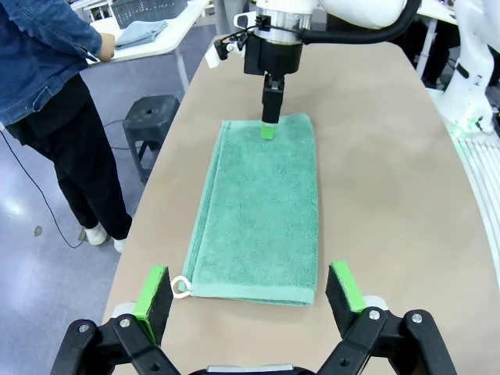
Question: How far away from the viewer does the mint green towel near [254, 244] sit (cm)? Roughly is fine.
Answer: 39 centimetres.

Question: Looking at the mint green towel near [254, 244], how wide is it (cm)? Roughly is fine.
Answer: 18 centimetres.

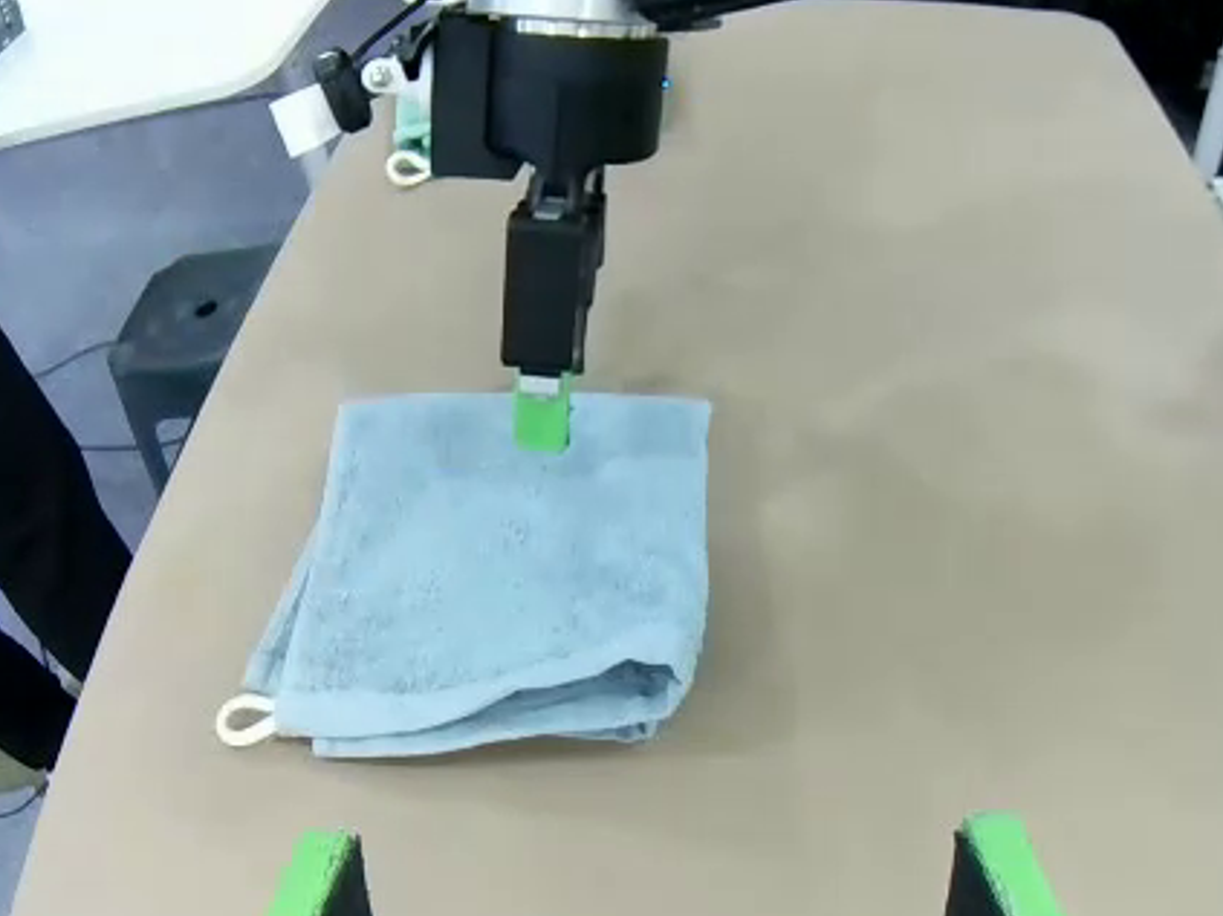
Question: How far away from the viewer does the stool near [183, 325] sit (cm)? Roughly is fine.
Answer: 133 centimetres.

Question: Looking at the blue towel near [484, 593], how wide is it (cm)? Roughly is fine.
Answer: 18 centimetres.

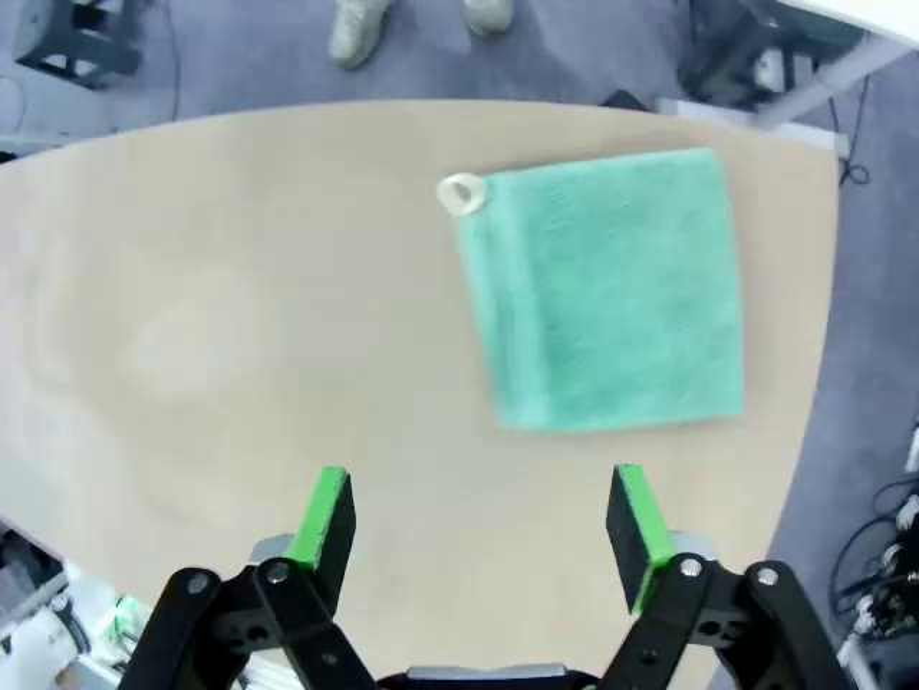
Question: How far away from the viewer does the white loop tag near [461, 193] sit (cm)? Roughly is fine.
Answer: 36 centimetres.

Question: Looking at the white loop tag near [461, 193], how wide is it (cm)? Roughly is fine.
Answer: 3 centimetres.

